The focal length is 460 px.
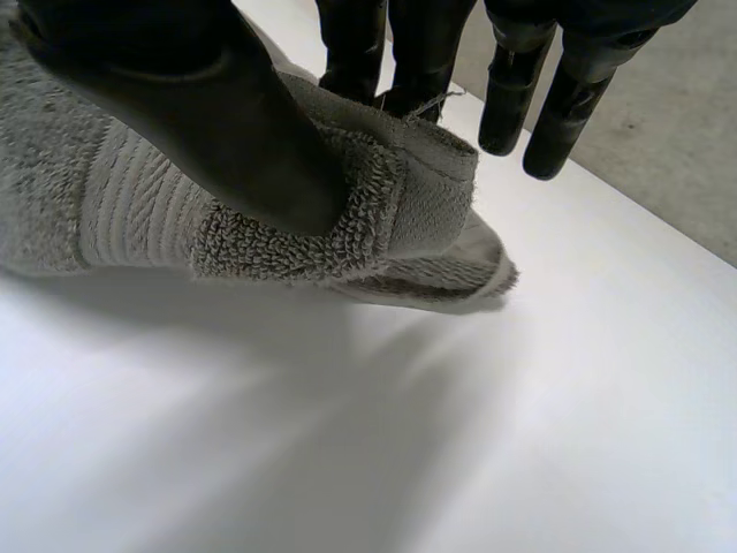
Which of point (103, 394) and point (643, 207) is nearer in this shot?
point (103, 394)

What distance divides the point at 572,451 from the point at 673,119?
0.53 metres

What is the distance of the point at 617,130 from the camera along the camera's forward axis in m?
0.63

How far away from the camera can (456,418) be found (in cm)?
24.6

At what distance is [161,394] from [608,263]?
1.320 feet

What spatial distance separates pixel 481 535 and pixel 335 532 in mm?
71

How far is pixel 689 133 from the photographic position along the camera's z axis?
1.898ft

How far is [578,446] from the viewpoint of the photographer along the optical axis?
261mm

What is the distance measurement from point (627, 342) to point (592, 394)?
0.253 ft

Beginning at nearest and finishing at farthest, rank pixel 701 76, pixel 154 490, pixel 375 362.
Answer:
pixel 154 490 < pixel 375 362 < pixel 701 76

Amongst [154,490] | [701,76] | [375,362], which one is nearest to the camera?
[154,490]

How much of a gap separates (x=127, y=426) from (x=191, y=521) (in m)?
0.05

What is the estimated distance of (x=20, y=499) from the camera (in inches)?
6.53

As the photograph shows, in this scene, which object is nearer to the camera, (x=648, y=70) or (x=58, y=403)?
(x=58, y=403)

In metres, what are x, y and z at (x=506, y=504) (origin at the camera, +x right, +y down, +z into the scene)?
(0.071, 0.116, 0.225)

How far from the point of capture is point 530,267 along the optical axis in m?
0.37

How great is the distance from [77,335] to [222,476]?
95 millimetres

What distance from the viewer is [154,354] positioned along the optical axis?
216 mm

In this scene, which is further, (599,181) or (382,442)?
(599,181)

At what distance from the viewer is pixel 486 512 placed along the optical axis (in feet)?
0.72

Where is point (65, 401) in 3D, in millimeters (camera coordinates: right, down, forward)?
(-128, 55, 191)

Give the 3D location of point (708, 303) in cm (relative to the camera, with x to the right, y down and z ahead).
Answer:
(34.7, 3.1, 45.2)

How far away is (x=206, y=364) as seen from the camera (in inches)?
8.72
